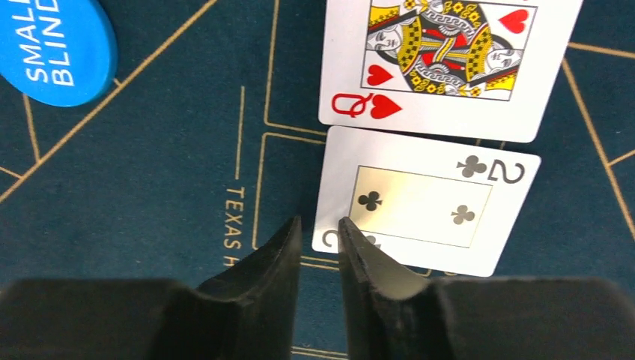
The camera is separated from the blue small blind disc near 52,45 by 12.1 cm.
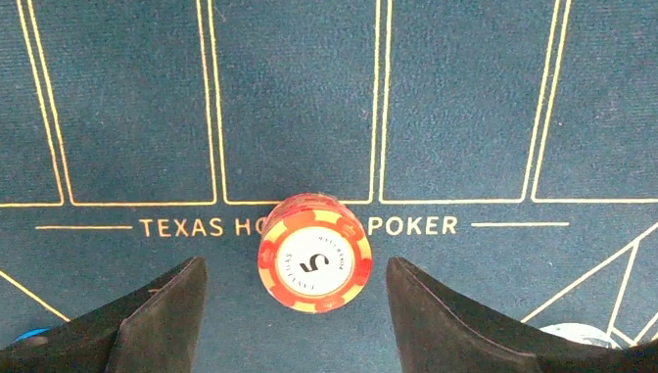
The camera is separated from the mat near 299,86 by 15.8 cm.
